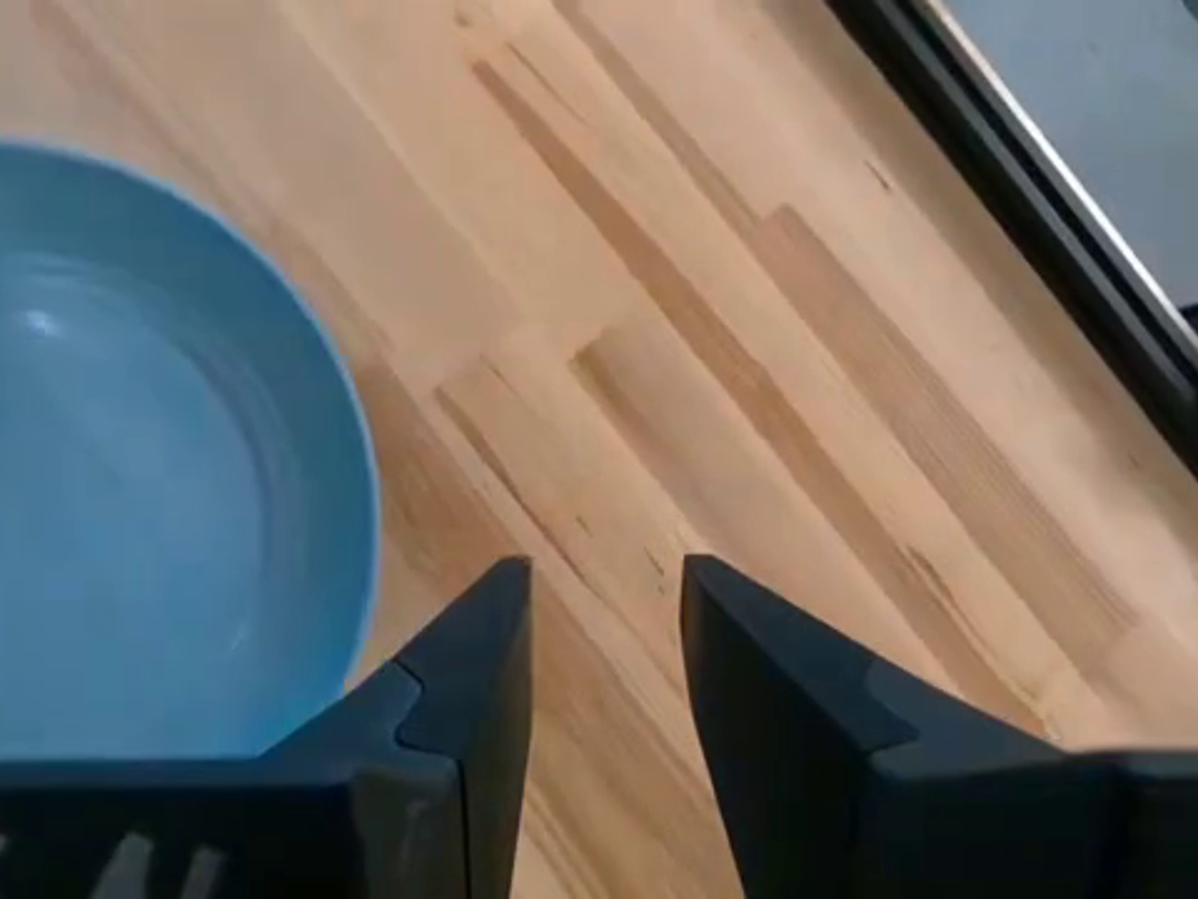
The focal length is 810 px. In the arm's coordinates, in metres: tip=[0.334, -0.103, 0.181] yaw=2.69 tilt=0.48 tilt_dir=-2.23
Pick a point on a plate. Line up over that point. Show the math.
Plate: pixel (56, 513)
Where the gripper would land: (509, 560)
Error right in the picture ≈ -0.156 m
Error up in the picture ≈ 0.015 m
Picture right, in the arm's axes = (cos(yaw), sin(yaw)) = (cos(2.69), sin(2.69)) = (-0.900, 0.436)
Picture up, in the arm's axes = (-sin(yaw), cos(yaw)) = (-0.436, -0.900)
Move = error right · picture right + error up · picture up = -0.156 · (-0.900, 0.436) + 0.015 · (-0.436, -0.900) = (0.134, -0.082) m
New position = tip + move = (0.334, -0.103) + (0.134, -0.082) = (0.468, -0.185) m
Distance to move = √(0.134² + (-0.082)²) = 0.157 m
Already lined up (within 0.02 m)? 0.157 ≥ 0.02, so no
